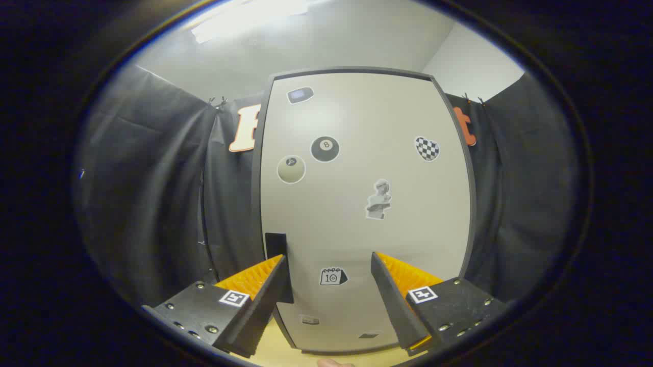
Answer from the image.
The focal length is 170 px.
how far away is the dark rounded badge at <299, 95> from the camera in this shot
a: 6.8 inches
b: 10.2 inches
b
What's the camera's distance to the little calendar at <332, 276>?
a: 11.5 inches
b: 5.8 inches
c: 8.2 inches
c
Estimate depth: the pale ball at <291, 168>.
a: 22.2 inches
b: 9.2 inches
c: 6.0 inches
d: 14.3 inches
b
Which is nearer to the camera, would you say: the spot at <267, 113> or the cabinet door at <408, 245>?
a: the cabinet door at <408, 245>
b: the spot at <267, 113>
a
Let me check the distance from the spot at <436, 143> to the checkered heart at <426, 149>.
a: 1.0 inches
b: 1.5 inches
a
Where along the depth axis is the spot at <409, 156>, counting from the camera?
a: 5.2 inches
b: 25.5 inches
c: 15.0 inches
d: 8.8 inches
d
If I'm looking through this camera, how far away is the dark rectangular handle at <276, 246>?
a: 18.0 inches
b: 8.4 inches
b
